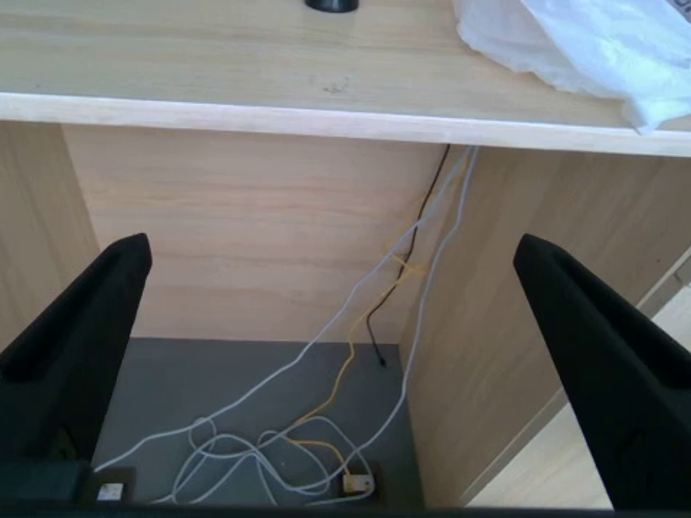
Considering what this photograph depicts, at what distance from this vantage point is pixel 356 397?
4.068 feet

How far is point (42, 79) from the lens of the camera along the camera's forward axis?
0.313 m

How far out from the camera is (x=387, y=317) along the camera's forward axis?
1270 mm

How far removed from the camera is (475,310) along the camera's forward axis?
2.925ft

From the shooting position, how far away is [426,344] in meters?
1.124

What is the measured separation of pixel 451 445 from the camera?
0.971 meters

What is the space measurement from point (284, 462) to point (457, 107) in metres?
0.984

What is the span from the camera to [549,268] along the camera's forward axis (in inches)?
4.90

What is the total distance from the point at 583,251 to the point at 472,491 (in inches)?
19.75

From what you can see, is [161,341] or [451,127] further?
[161,341]

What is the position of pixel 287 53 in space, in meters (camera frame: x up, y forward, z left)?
(0.160, 0.382, 0.045)

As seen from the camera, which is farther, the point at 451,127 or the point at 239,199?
the point at 239,199

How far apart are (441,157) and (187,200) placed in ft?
1.652

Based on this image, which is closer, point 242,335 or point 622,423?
point 622,423

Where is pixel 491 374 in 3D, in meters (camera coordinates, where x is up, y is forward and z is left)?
(-0.194, 0.826, -0.241)

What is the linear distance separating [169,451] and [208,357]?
0.835 ft

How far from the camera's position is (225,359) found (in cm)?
126.5

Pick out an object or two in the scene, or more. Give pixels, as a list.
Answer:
- cables (408, 269)
